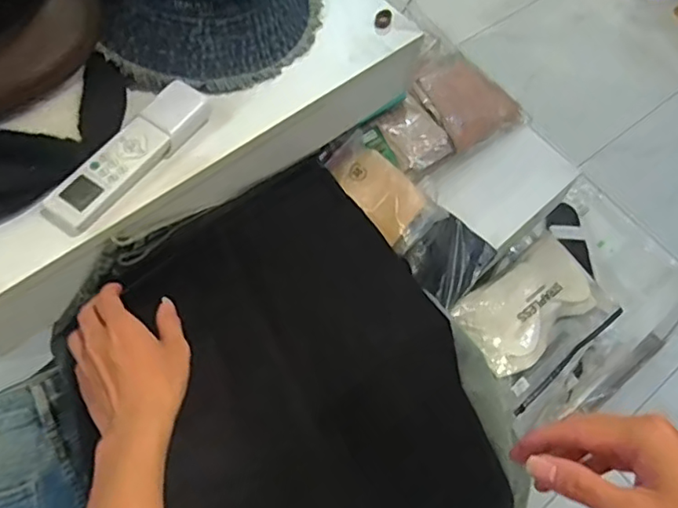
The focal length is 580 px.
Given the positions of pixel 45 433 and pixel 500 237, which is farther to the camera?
pixel 500 237

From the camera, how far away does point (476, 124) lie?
3.247 ft

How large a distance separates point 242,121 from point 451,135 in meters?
0.404

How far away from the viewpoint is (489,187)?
963 mm

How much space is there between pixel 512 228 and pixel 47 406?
710 mm

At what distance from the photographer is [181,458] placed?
2.374 feet

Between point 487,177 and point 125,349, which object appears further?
point 487,177

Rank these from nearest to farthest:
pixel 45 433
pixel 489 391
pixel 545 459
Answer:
pixel 545 459
pixel 45 433
pixel 489 391

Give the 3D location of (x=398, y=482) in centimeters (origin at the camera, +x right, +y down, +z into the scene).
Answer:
(8.7, 33.2, 84.4)

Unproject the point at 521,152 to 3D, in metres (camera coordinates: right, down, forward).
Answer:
(0.322, -0.180, 1.010)

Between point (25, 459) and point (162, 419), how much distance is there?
34.3 centimetres

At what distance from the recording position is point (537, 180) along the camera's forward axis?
1012mm

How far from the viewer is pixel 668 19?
204.4cm

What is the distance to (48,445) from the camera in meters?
0.703

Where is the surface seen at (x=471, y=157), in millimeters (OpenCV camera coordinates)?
(222, -161, 966)

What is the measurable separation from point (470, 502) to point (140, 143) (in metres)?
0.743

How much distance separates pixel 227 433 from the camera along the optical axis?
74.1 cm

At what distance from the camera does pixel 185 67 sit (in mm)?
657

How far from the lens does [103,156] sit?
602mm

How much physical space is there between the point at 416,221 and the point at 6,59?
535 millimetres

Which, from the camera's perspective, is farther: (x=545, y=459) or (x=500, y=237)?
(x=500, y=237)

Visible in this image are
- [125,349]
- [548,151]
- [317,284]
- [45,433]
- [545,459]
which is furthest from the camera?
[548,151]

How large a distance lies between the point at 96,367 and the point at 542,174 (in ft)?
2.623
